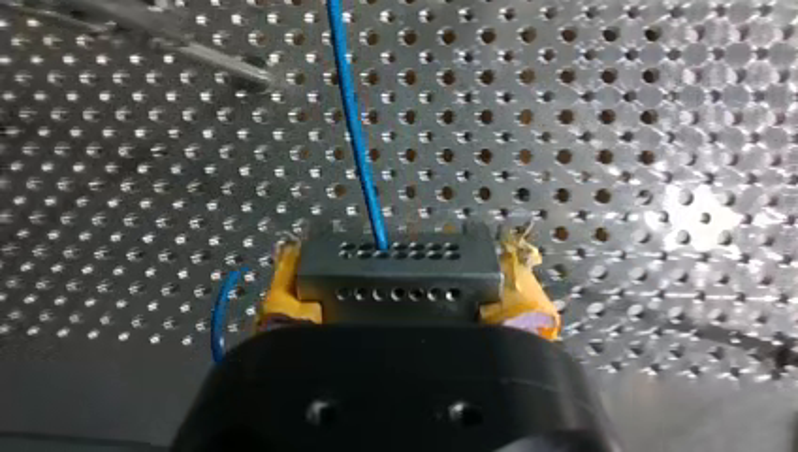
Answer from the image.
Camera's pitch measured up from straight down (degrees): 10
